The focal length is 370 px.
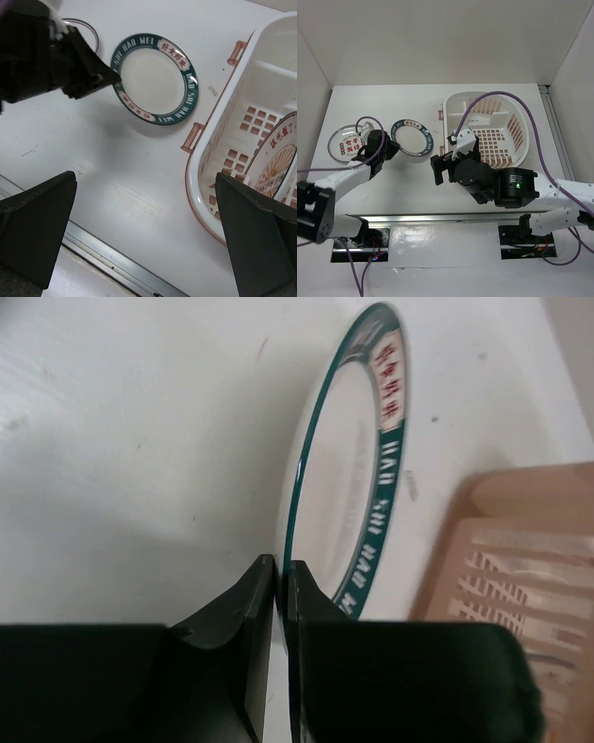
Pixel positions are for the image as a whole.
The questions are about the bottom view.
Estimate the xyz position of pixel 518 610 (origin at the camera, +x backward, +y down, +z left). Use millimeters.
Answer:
(-272, 67, -164)

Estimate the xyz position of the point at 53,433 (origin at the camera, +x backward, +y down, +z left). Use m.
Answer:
(-0.165, -0.039, 0.109)

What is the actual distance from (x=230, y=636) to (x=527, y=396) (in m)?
0.509

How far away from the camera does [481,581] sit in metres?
0.305

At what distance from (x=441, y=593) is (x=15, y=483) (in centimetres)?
31.6

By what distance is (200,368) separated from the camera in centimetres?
20.2

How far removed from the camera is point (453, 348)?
1.131 ft

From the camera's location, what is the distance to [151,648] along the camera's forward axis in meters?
0.033

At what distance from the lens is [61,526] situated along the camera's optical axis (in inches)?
6.68

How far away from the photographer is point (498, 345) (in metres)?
0.394

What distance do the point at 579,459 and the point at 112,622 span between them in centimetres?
68.7

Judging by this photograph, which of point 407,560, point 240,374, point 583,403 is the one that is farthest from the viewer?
point 583,403

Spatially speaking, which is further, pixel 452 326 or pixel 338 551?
pixel 452 326

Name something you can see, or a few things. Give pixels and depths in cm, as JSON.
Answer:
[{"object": "small round white blue-rimmed plate", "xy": [343, 483], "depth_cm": 25.8}]

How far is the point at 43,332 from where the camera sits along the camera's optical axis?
0.159 meters

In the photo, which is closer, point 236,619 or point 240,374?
point 236,619

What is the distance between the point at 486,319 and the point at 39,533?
0.428 meters

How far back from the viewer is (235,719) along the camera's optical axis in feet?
0.216
